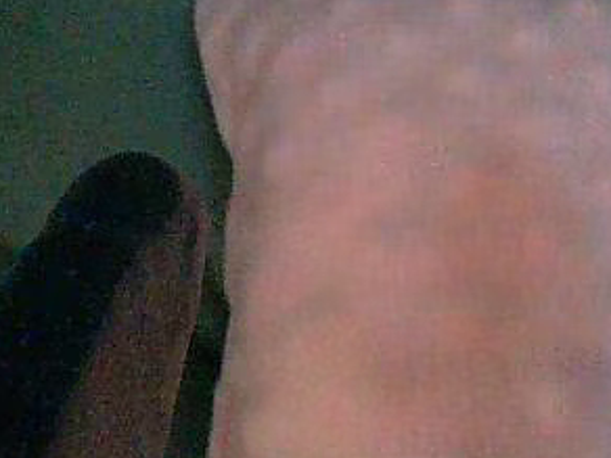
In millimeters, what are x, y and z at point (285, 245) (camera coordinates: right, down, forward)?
(-4, 3, 190)

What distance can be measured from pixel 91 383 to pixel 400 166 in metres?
0.129

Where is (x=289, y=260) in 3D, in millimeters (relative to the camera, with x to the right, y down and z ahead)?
(-3, 7, 188)

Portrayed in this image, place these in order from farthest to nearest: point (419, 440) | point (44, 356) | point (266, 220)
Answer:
point (266, 220) → point (419, 440) → point (44, 356)

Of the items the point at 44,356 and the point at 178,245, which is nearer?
the point at 44,356

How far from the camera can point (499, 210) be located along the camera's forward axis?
184 millimetres

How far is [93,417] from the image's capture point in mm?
71

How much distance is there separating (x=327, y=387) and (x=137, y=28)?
11.6 cm

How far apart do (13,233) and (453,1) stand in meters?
0.122

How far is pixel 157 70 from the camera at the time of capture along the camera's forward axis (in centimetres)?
22.8

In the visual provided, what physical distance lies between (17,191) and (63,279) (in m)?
0.149

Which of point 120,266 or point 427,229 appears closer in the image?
point 120,266

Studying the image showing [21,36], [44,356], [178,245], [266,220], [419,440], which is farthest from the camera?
[21,36]

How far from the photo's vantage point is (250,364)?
0.601ft

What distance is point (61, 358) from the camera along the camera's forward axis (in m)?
0.070

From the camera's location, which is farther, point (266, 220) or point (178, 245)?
point (266, 220)

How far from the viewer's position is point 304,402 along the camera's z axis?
174mm

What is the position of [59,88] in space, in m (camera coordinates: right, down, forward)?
(-0.063, -0.036, 0.224)

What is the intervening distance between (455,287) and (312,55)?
68 mm

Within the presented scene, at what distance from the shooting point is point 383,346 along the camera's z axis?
0.175 meters

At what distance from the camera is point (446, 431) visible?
166mm

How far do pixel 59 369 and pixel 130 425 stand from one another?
0.013 m

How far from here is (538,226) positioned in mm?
182
